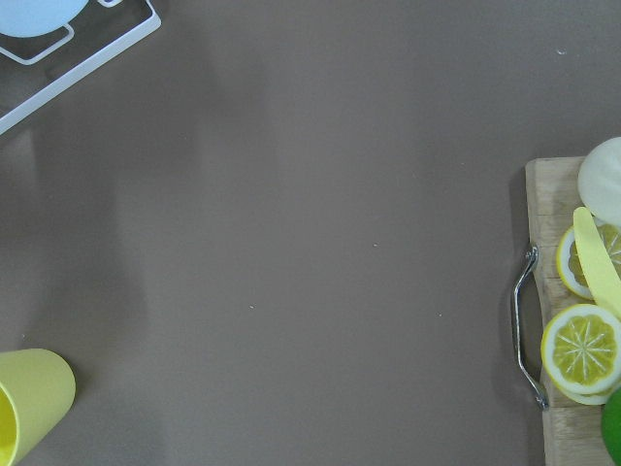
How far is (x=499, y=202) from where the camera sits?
0.330 metres

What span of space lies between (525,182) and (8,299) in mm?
388

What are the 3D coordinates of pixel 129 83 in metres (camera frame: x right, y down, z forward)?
(-0.134, -0.113, 0.334)

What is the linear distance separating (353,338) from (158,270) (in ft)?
0.492

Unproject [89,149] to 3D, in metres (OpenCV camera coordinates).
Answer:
(-0.163, -0.064, 0.332)

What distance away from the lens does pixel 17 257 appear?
32.9 centimetres

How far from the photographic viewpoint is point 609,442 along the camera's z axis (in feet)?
0.927

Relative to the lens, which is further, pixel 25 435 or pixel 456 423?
pixel 456 423

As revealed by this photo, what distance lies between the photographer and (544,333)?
296 millimetres

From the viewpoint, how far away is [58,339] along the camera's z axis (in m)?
0.327

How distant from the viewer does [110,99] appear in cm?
33.4

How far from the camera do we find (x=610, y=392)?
0.968 ft

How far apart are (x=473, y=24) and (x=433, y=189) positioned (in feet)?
0.418

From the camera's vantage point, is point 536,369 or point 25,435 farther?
point 536,369

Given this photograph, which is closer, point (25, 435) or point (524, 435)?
point (25, 435)

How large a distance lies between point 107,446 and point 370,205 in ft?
0.846

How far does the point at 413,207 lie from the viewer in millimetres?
330

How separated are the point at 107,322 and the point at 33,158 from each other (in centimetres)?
13.3

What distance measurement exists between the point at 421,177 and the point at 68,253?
0.264 meters

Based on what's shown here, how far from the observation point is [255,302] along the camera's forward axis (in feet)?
1.076

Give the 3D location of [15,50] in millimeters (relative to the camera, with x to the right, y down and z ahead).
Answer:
(-214, -134, 325)
